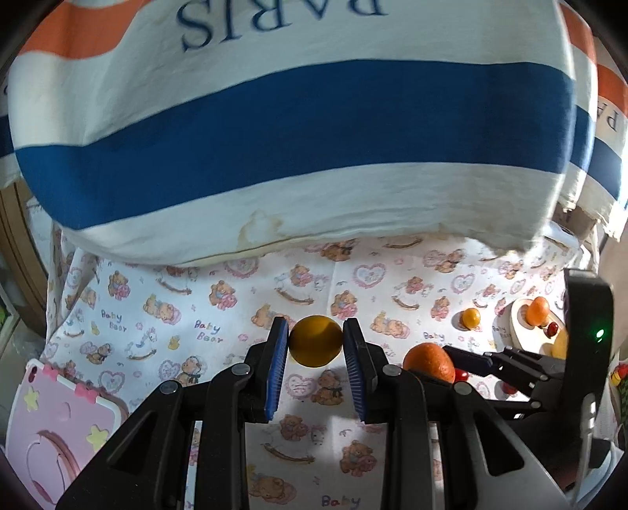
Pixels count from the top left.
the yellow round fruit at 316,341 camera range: 116 mm
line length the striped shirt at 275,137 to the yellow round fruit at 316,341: 111 mm
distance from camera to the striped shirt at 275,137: 119 mm
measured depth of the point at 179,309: 234 mm
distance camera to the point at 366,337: 249 mm
